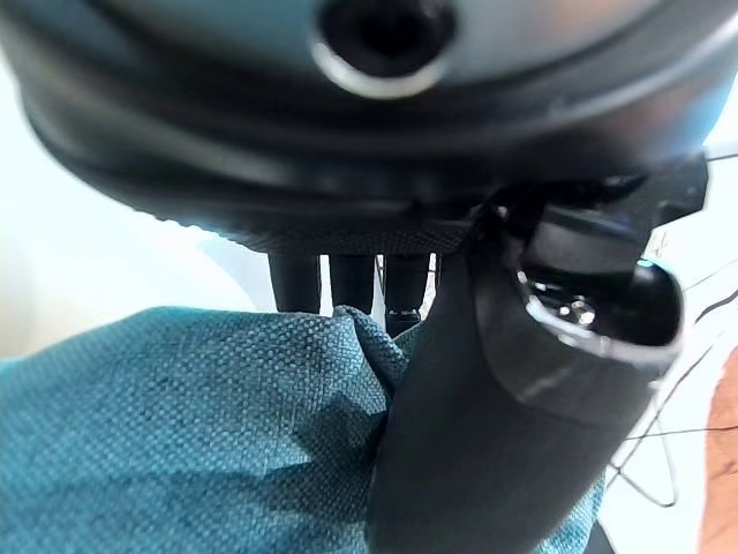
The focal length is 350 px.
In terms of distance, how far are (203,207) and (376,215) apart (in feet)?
0.109

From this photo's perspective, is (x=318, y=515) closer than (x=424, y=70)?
No

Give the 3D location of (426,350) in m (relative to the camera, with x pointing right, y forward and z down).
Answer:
(0.009, 0.079, 0.014)

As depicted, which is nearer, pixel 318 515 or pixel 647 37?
pixel 647 37

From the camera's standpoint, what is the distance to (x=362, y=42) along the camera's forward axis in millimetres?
47

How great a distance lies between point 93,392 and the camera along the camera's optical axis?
78 mm

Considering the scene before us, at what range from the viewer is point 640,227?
0.061 metres

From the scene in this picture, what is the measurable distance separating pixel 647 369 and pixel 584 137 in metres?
0.040

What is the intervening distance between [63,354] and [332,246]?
0.070m

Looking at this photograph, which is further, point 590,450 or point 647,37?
point 590,450

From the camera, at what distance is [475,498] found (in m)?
0.074

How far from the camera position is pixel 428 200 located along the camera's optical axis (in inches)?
2.49

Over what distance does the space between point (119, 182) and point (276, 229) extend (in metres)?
0.028

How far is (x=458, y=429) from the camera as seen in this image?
7.3 cm

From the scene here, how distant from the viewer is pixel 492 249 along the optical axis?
0.209ft

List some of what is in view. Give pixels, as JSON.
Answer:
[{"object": "teal fabric", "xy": [185, 427]}]

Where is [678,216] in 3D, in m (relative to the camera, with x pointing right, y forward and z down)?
(0.056, 0.067, -0.014)

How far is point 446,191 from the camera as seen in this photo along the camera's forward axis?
62 millimetres
